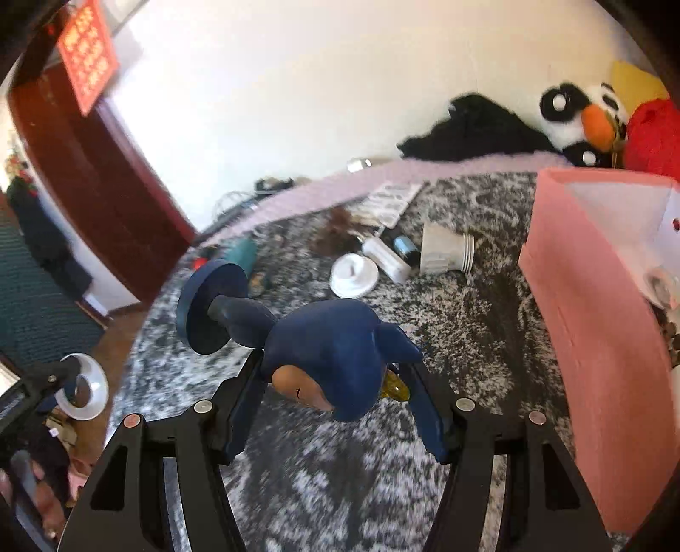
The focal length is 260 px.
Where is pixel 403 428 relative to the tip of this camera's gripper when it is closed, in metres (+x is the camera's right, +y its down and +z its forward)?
(0.060, 0.087, 0.075)

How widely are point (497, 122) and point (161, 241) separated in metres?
1.547

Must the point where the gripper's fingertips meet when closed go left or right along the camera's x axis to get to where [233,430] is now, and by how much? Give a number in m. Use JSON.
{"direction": "left", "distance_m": 0.032}

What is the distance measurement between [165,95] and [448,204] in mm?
833

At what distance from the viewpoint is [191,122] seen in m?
0.581

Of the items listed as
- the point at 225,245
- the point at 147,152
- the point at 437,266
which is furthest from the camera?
the point at 147,152

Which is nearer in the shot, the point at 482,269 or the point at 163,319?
the point at 482,269

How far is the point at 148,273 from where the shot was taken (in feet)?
4.463

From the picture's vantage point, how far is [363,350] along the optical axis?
0.090m

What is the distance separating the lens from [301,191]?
0.606m

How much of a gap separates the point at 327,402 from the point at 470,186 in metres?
0.442

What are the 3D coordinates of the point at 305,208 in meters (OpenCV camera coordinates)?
(-0.061, -0.168, 0.530)

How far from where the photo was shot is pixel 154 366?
376 millimetres

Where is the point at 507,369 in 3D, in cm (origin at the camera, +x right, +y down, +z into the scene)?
(16.2, 7.6, 19.9)

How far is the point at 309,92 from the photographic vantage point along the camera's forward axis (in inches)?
20.21

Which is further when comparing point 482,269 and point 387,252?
point 387,252

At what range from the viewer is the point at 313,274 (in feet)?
1.255

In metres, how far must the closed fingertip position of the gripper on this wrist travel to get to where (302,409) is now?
0.153

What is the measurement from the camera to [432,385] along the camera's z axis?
0.084 m

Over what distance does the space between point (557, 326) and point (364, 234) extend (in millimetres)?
285

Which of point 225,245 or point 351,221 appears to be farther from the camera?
point 225,245

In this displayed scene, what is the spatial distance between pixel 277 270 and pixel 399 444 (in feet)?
1.027

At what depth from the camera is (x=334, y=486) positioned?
0.611 ft

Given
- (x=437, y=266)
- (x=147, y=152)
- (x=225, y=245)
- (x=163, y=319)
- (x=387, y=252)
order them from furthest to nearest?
(x=147, y=152), (x=225, y=245), (x=163, y=319), (x=387, y=252), (x=437, y=266)

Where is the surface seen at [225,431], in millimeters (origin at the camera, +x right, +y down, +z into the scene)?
(-33, 43, 66)

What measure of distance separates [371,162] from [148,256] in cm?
136.1

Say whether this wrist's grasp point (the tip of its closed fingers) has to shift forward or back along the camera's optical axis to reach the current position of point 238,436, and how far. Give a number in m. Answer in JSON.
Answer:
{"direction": "back", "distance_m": 0.059}
